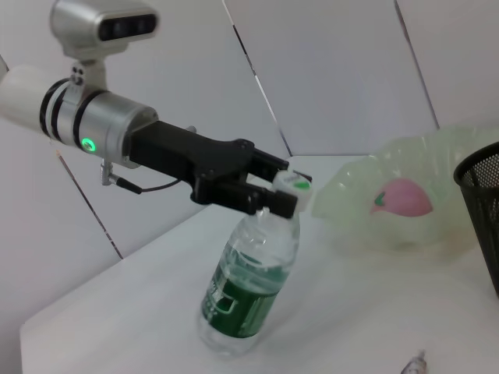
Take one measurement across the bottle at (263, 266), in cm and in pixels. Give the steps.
Actual size ≈ 5.4 cm
Edges: (225, 248), (286, 278)
Apparent size = √((286 − 225)² + (278 − 248)²) = 68 px
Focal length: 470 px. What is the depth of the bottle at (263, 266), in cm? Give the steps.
Distance = focal length × actual size / apparent size = 470 × 5.4 / 68 = 37.3 cm
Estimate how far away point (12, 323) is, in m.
0.814
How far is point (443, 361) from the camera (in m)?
0.333
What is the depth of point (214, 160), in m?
0.363
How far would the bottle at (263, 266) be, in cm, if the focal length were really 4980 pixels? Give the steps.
Distance = focal length × actual size / apparent size = 4980 × 5.4 / 68 = 395.5 cm
